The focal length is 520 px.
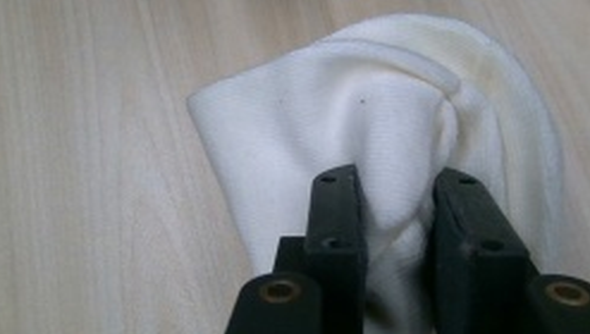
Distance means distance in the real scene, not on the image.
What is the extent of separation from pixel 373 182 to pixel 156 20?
0.490ft

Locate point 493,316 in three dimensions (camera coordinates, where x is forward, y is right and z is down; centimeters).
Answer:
(6.9, 2.7, 2.0)

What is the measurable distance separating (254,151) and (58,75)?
14.4 centimetres

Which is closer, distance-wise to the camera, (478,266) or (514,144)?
(478,266)

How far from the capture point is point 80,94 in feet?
0.666

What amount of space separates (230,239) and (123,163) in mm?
49

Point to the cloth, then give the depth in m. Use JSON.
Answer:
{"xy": [373, 108], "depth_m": 0.091}

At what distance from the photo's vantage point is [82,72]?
0.205 m

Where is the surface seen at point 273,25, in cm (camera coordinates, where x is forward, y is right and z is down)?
(19.9, -0.8, -5.4)

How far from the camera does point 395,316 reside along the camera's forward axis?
88 mm

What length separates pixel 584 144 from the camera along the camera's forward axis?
17.0 cm

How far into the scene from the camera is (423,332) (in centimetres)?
8.8

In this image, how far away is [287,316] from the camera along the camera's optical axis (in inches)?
2.45

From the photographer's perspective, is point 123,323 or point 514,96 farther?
point 123,323

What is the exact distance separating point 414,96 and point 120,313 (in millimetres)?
132

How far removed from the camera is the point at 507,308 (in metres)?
0.068

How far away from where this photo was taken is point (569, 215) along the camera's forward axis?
0.165m

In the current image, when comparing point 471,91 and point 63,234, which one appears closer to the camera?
point 471,91
